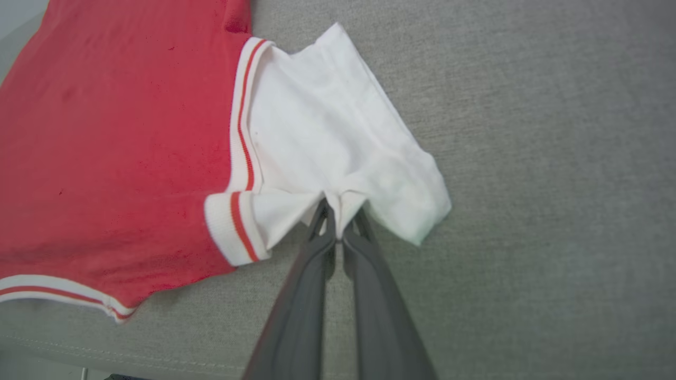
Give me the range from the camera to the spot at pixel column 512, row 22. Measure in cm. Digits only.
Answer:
13.3
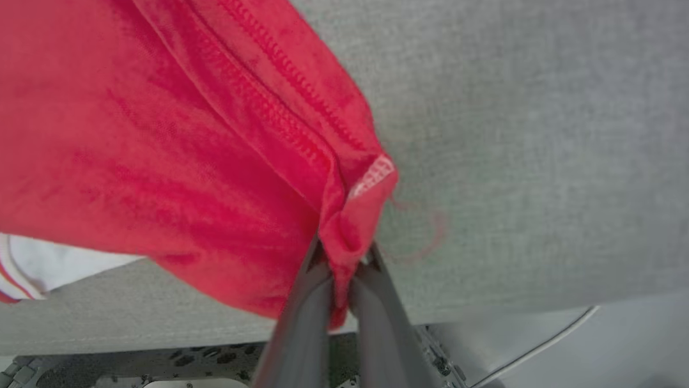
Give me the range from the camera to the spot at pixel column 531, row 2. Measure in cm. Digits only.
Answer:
8.9
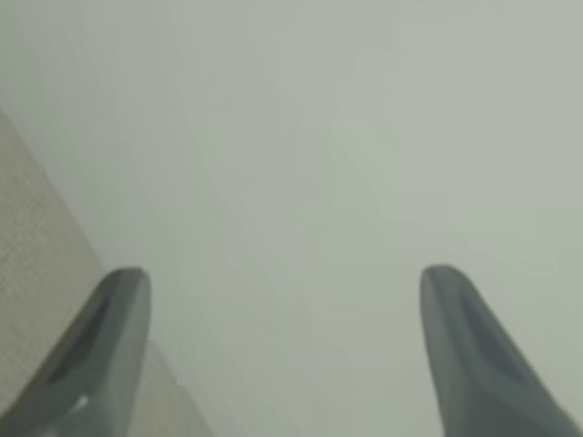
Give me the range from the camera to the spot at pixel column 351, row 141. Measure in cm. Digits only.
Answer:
63.3
